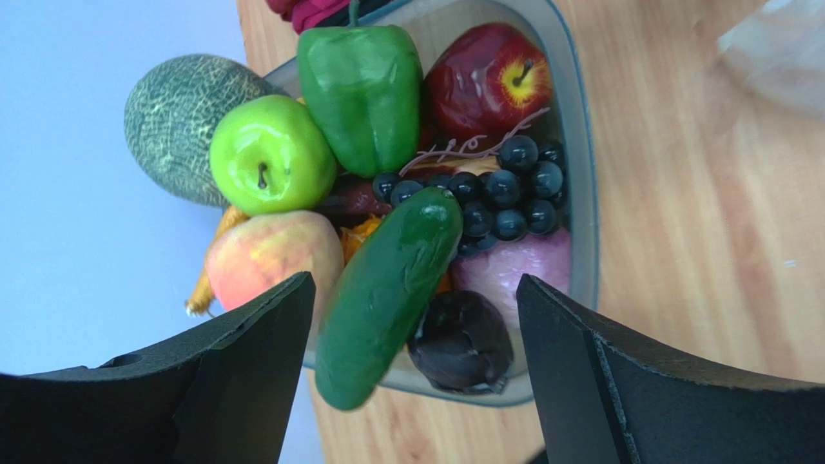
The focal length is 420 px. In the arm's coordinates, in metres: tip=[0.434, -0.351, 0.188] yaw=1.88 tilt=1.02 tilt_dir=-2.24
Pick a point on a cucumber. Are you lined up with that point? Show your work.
Cucumber: pixel (399, 263)
Spot straight below the gripper: (555, 257)
Offset right in the picture ≈ -0.023 m
Offset up in the picture ≈ 0.005 m
Picture right, in the arm's axes = (cos(yaw), sin(yaw)) = (cos(1.88), sin(1.88)) = (-0.304, 0.953)
Picture up, in the arm's axes = (-sin(yaw), cos(yaw)) = (-0.953, -0.304)
Move = offset right × picture right + offset up × picture up = -0.023 × (-0.304, 0.953) + 0.005 × (-0.953, -0.304) = (0.002, -0.023) m
New position = tip + move = (0.434, -0.351) + (0.002, -0.023) = (0.436, -0.374) m
Distance to move = √(0.002² + (-0.023)²) = 0.023 m
Lined up (within 0.02 m)? 0.023 ≥ 0.02, so no
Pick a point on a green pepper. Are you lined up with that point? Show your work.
Green pepper: pixel (359, 65)
Spot straight below the gripper: (555, 257)
Offset right in the picture ≈ -0.083 m
Offset up in the picture ≈ 0.103 m
Picture right, in the arm's axes = (cos(yaw), sin(yaw)) = (cos(1.88), sin(1.88)) = (-0.304, 0.953)
Picture up, in the arm's axes = (-sin(yaw), cos(yaw)) = (-0.953, -0.304)
Move = offset right × picture right + offset up × picture up = -0.083 × (-0.304, 0.953) + 0.103 × (-0.953, -0.304) = (-0.073, -0.110) m
New position = tip + move = (0.434, -0.351) + (-0.073, -0.110) = (0.361, -0.461) m
Distance to move = √((-0.073)² + (-0.110)²) = 0.132 m
Lined up (within 0.02 m)? 0.132 ≥ 0.02, so no
